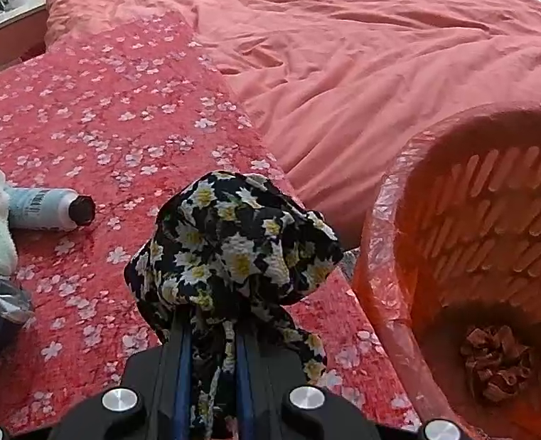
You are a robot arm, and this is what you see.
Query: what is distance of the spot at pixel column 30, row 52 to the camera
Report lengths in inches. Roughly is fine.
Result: 66
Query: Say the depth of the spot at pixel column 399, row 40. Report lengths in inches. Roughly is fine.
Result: 34
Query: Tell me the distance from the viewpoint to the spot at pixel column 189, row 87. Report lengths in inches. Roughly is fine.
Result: 13
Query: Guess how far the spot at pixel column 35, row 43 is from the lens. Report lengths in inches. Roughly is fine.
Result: 66
